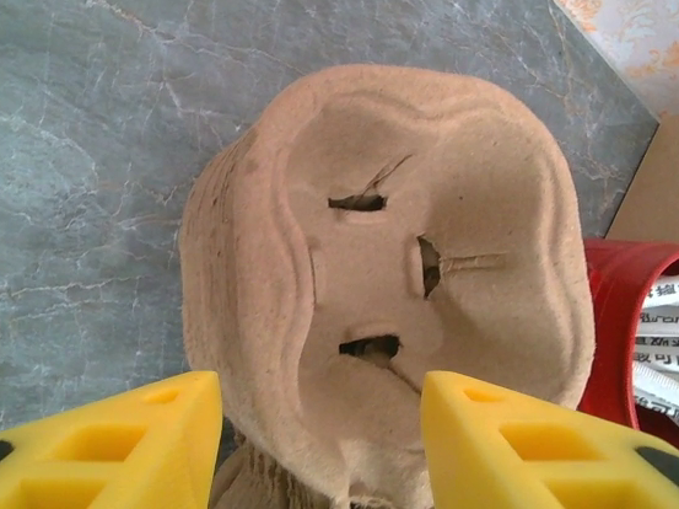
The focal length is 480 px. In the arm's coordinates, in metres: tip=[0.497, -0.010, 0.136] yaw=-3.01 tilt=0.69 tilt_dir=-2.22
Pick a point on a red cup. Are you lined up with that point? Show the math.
Red cup: pixel (646, 276)
Where the gripper would land if lowered vertically: (287, 373)
Error right in the picture ≈ 0.129 m
Error up in the picture ≈ 0.013 m
Picture right, in the arm's axes = (cos(yaw), sin(yaw)) = (cos(-3.01), sin(-3.01)) = (-0.991, -0.131)
Picture up, in the arm's axes = (-sin(yaw), cos(yaw)) = (0.131, -0.991)
Move = error right × picture right + error up × picture up = 0.129 × (-0.991, -0.131) + 0.013 × (0.131, -0.991) = (-0.126, -0.030) m
New position = tip + move = (0.497, -0.010) + (-0.126, -0.030) = (0.371, -0.040) m
Length of the move = √((-0.126)² + (-0.030)²) = 0.130 m
Lined up (within 0.02 m)? 0.130 ≥ 0.02, so no
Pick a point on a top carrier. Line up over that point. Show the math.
Top carrier: pixel (419, 239)
Where the gripper would land if lowered vertically: (287, 373)
Error right in the picture ≈ 0.072 m
Error up in the picture ≈ 0.027 m
Picture right, in the arm's axes = (cos(yaw), sin(yaw)) = (cos(-3.01), sin(-3.01)) = (-0.991, -0.131)
Picture up, in the arm's axes = (-sin(yaw), cos(yaw)) = (0.131, -0.991)
Move = error right × picture right + error up × picture up = 0.072 × (-0.991, -0.131) + 0.027 × (0.131, -0.991) = (-0.068, -0.036) m
New position = tip + move = (0.497, -0.010) + (-0.068, -0.036) = (0.429, -0.046) m
Length of the move = √((-0.068)² + (-0.036)²) = 0.077 m
Lined up before the move (within 0.02 m)? 0.077 ≥ 0.02, so no
